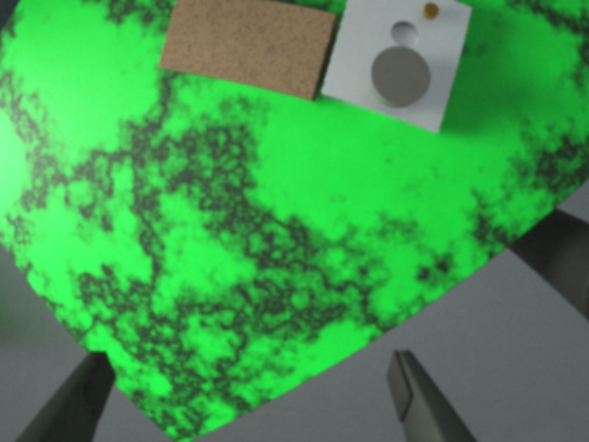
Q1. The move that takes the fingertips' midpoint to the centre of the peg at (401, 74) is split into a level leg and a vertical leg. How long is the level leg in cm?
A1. Approximately 14.2 centimeters.

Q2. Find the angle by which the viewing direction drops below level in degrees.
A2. Approximately 74 degrees.

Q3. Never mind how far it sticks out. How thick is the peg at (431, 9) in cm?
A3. Approximately 1.1 centimeters.

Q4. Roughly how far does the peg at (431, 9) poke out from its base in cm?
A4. Approximately 1.0 centimeters.

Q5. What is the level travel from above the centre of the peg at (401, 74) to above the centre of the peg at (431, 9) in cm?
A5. Approximately 6.4 centimeters.

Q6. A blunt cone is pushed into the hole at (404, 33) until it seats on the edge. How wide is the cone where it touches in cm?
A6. Approximately 2.2 centimeters.

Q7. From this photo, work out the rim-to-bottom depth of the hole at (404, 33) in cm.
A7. Approximately 1.3 centimeters.

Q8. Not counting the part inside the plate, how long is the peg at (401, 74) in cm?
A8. Approximately 3.4 centimeters.

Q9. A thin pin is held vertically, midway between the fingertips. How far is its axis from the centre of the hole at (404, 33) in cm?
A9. Approximately 18.0 centimeters.

